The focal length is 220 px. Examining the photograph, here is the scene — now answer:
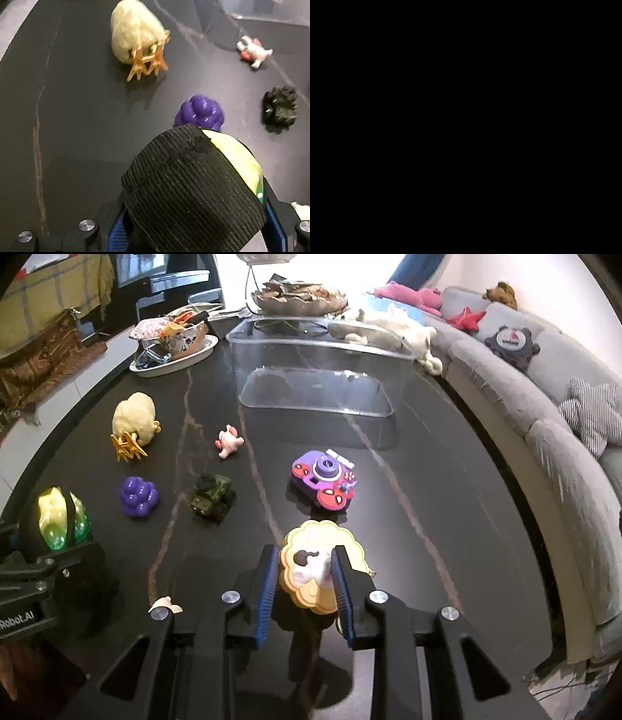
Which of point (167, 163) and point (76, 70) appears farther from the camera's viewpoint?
point (76, 70)

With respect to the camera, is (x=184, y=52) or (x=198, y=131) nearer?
(x=198, y=131)

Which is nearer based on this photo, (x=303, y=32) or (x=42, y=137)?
(x=42, y=137)

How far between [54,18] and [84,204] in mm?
279

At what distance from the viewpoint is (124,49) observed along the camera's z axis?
190mm

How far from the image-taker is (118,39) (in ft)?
0.623

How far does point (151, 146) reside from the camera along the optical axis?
0.086 meters

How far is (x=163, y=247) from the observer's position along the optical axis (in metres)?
0.073

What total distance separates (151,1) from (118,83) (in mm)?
159

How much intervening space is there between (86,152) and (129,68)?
97 millimetres

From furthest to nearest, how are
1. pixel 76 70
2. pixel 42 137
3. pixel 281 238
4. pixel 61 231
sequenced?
pixel 76 70, pixel 42 137, pixel 61 231, pixel 281 238

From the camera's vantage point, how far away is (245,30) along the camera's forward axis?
0.250 meters

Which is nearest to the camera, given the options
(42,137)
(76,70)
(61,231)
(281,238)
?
(281,238)

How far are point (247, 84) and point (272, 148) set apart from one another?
72 mm

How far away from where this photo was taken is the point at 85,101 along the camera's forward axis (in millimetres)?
210

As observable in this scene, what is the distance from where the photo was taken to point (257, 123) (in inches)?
7.30

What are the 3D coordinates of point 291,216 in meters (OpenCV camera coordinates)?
(0.054, 0.038, 0.073)

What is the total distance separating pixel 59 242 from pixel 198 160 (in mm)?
64

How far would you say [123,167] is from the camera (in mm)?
176

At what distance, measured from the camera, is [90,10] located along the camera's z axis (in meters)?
0.292

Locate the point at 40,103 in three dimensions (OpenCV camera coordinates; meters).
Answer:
(-0.124, -0.023, 0.215)

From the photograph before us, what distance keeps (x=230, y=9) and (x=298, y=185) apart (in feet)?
0.782

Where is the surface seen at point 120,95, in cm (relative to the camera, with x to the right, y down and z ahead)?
(-3.3, -2.9, 21.0)
